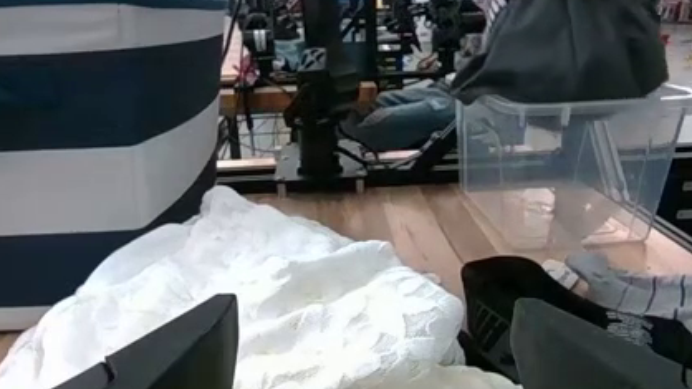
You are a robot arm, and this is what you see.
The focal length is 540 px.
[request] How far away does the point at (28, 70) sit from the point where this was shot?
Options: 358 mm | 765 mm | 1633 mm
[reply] 358 mm
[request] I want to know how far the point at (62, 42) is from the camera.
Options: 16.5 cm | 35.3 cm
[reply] 35.3 cm
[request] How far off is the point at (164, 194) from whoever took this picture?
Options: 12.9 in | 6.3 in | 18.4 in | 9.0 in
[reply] 18.4 in
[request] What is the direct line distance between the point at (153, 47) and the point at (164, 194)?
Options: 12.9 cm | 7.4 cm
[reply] 12.9 cm
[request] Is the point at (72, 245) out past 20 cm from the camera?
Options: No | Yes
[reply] Yes
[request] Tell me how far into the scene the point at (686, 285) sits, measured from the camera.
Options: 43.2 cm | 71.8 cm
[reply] 43.2 cm
